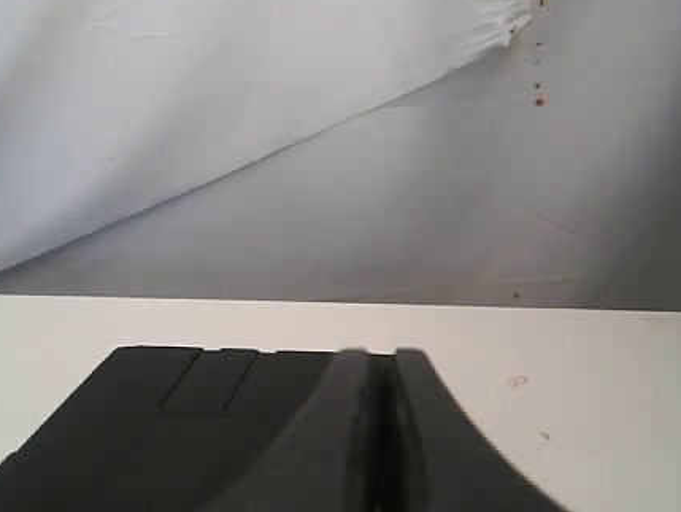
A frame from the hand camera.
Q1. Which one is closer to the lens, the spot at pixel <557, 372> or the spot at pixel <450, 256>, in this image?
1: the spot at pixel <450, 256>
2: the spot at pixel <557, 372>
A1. 2: the spot at pixel <557, 372>

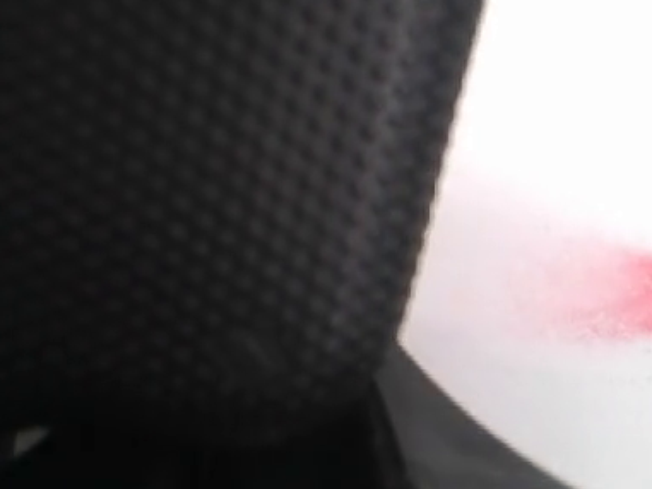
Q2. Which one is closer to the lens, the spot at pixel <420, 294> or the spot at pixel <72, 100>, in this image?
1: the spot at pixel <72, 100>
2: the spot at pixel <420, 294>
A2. 1: the spot at pixel <72, 100>

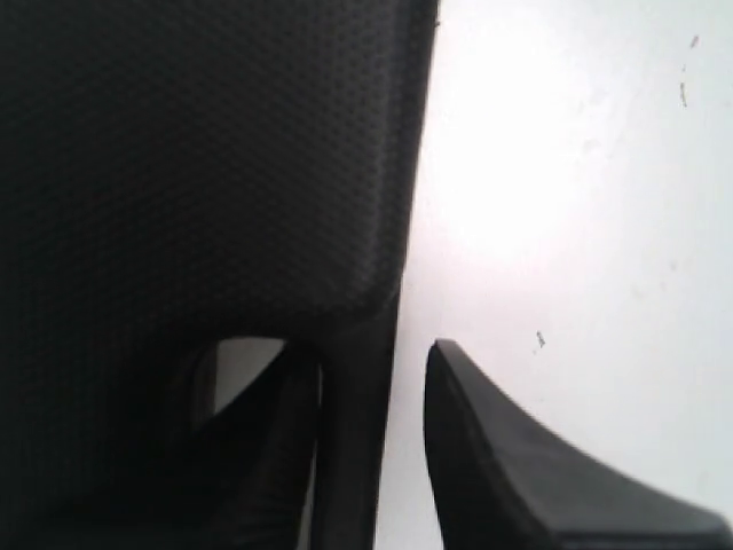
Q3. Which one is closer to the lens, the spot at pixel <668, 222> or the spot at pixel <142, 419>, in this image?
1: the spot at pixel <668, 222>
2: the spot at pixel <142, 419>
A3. 2: the spot at pixel <142, 419>

